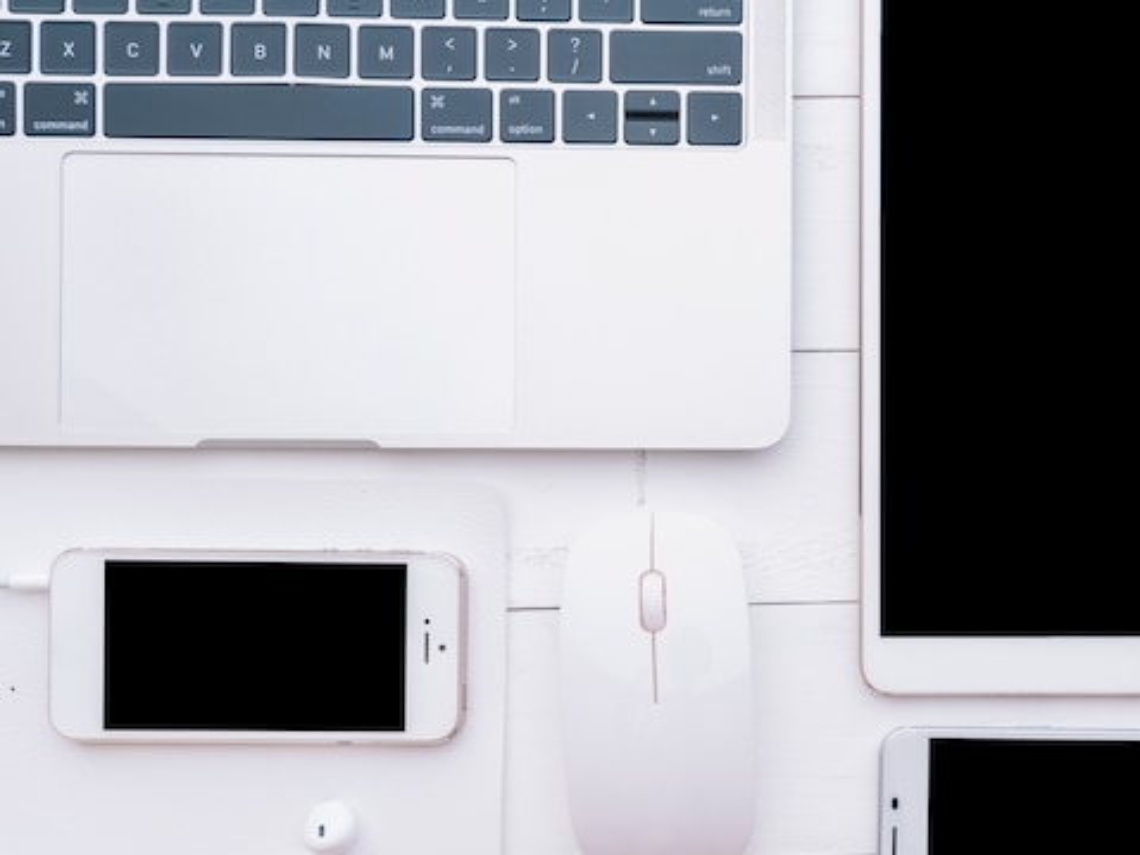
the trackpad at (289,301) distance from viewpoint = 16 inches
approx. length of the trackpad at (289,301) = 5 inches
depth to the white computer mouse at (658,699) = 15 inches
the keyboard key at (258,110) length estimate = 4 inches
the keyboard key at (258,110) z distance from camera = 16 inches
